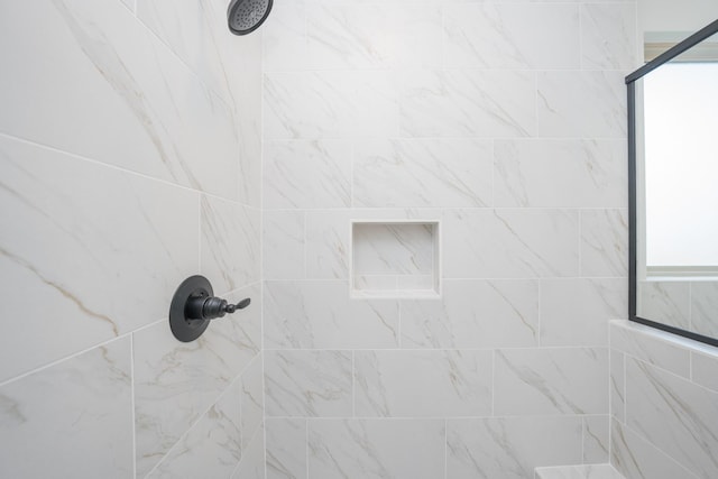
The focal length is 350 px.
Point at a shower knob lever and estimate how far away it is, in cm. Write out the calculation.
Pixel: (198, 307)
Edge pixels: (169, 323), (247, 297)
Size in pixels = sqrt((247 - 169)^2 + (323 - 297)^2) = 82 px
True size: about 17.9 cm
Distance from the camera = focal length * true size / size in pixels = 350 * 17.9 / 82 = 76.4 cm
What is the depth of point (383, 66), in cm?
120.9
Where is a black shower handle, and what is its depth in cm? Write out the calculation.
Pixel: (211, 307)
Edge pixels: (185, 309), (248, 304)
Size in pixels = sqrt((248 - 185)^2 + (309 - 304)^2) = 63 px
True size: about 13.8 cm
Distance from the camera = focal length * true size / size in pixels = 350 * 13.8 / 63 = 76.7 cm
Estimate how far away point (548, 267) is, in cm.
121.8
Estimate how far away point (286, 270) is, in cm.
121.6
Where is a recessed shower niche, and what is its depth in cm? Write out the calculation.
Pixel: (395, 258)
Edge pixels: (351, 257), (438, 259)
Size in pixels = sqrt((438 - 351)^2 + (259 - 257)^2) = 87 px
True size: about 32.6 cm
Distance from the camera = focal length * true size / size in pixels = 350 * 32.6 / 87 = 131.1 cm
